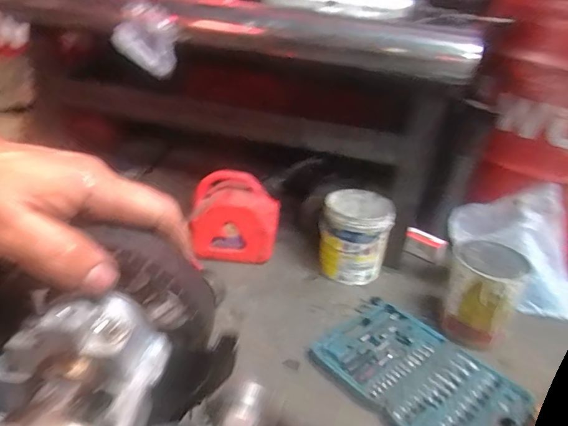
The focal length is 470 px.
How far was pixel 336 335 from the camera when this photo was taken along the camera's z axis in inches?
42.14

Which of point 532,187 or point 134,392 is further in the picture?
point 532,187

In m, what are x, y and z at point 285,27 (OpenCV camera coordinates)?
(0.004, -0.440, 1.125)

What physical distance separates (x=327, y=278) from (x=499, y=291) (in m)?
0.457

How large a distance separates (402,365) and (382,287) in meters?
0.356

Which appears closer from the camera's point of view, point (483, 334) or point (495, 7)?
point (483, 334)

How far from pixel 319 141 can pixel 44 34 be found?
871 millimetres

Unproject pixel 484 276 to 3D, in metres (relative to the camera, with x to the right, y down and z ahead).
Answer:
(0.440, 0.139, 1.039)

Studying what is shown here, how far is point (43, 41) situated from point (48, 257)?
4.681 feet

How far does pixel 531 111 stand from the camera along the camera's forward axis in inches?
50.17

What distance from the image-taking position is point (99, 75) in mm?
1380

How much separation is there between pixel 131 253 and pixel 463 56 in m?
1.053

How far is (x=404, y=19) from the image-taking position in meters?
1.123

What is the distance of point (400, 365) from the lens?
1.013 meters

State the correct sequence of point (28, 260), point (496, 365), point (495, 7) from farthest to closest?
point (495, 7) → point (496, 365) → point (28, 260)

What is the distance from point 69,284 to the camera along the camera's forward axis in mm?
222

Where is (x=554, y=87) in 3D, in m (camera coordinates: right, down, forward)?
(0.719, -0.333, 1.259)

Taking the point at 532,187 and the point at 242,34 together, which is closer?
the point at 242,34

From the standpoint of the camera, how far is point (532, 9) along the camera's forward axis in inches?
48.29

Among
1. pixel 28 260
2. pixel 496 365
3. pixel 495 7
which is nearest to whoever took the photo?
pixel 28 260

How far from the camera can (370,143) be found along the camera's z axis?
128.4cm

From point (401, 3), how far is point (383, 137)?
0.335m

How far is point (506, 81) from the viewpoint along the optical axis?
131.0cm
